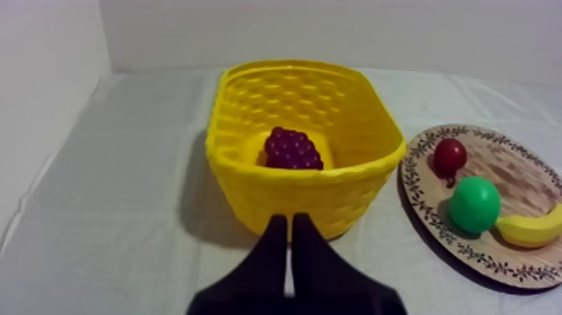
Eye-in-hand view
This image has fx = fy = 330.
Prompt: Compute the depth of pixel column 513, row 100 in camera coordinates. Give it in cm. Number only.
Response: 63.6

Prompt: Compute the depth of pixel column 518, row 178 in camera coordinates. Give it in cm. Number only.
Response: 42.1

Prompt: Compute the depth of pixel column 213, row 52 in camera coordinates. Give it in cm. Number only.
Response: 65.5

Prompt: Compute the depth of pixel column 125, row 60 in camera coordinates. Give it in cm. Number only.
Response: 64.6

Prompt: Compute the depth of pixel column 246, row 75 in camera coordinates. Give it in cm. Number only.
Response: 42.3

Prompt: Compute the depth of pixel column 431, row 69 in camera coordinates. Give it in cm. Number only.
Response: 69.8

